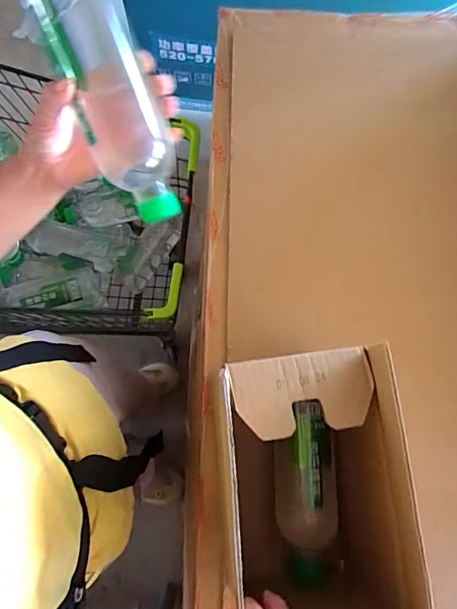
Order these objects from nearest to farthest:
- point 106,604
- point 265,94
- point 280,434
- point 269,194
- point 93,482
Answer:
point 280,434 < point 93,482 < point 265,94 < point 269,194 < point 106,604

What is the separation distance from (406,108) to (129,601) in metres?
1.291

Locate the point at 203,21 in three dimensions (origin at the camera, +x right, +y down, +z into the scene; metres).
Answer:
(-0.057, -0.654, 1.019)

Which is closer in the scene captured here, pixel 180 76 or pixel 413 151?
pixel 413 151

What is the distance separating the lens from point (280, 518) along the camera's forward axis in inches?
19.49

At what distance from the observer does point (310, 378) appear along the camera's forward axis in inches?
15.43

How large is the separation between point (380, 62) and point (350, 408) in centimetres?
49.4

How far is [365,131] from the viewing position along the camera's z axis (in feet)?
2.025

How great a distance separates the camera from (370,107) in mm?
610

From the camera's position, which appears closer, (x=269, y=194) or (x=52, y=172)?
(x=52, y=172)

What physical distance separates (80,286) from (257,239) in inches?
12.59

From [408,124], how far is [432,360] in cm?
33.8

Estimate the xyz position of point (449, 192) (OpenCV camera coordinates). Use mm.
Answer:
(305, -155, 630)

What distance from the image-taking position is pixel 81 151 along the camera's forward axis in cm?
39.0

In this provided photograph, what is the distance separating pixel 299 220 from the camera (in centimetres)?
70.1

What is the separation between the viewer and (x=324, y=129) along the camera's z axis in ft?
2.046

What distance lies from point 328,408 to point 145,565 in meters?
1.169

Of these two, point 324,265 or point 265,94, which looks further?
point 324,265

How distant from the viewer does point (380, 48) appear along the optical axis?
2.040 feet

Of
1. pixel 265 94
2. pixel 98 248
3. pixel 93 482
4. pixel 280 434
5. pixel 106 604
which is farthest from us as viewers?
pixel 106 604

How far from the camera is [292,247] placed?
2.357 ft

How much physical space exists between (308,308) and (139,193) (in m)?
0.418

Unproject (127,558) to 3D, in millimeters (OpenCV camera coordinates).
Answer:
(-289, 720, 1334)
